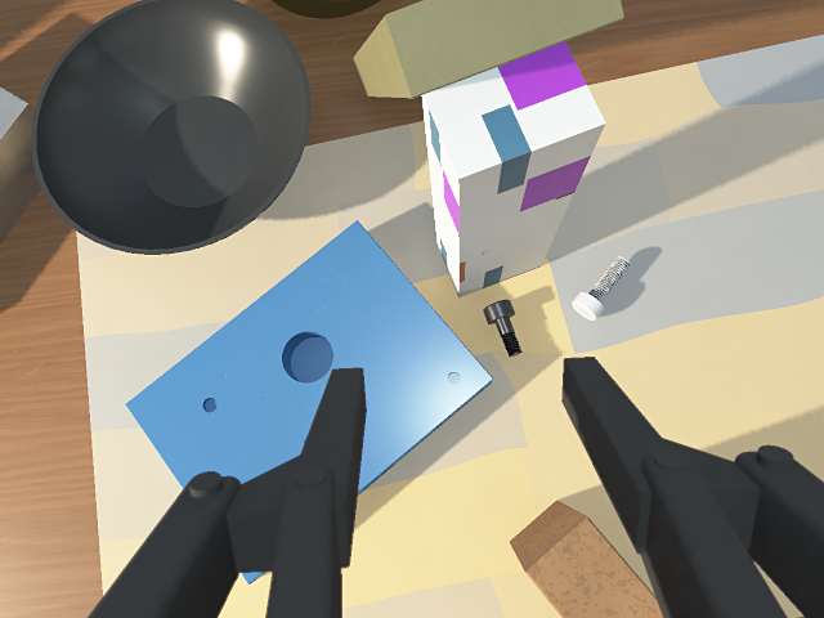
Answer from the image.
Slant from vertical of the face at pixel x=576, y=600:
90°
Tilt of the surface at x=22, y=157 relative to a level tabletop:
90°
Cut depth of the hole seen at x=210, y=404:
0.3 cm
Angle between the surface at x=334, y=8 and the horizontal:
75°
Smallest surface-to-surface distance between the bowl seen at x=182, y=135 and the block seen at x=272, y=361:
3.2 cm
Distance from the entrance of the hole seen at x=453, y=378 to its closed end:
0.4 cm
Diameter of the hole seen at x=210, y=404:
0.7 cm
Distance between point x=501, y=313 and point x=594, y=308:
4.6 cm
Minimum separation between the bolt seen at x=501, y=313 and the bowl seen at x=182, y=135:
11.8 cm
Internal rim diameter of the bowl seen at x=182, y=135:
14.4 cm
